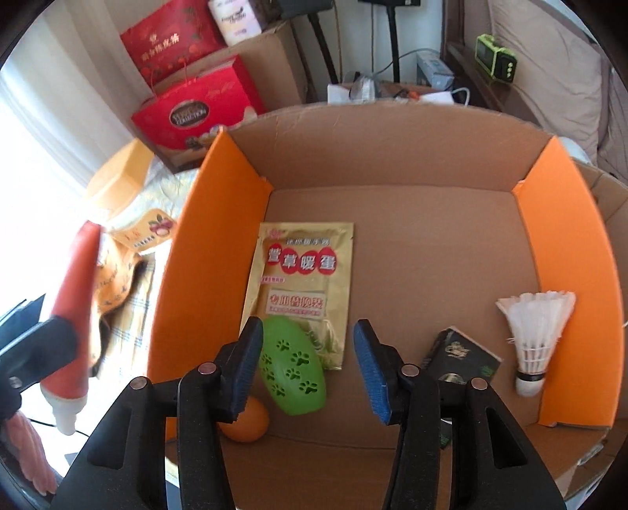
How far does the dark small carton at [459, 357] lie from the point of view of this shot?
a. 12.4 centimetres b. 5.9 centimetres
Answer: a. 12.4 centimetres
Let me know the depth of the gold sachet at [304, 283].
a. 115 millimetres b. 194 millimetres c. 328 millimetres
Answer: b. 194 millimetres
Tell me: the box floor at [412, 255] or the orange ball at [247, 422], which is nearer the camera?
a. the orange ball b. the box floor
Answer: a. the orange ball
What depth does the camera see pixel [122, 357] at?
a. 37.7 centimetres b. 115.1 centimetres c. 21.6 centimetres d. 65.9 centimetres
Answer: c. 21.6 centimetres
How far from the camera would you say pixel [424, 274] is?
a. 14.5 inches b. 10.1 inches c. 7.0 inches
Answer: c. 7.0 inches
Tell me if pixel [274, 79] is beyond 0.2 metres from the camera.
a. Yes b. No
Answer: a. Yes
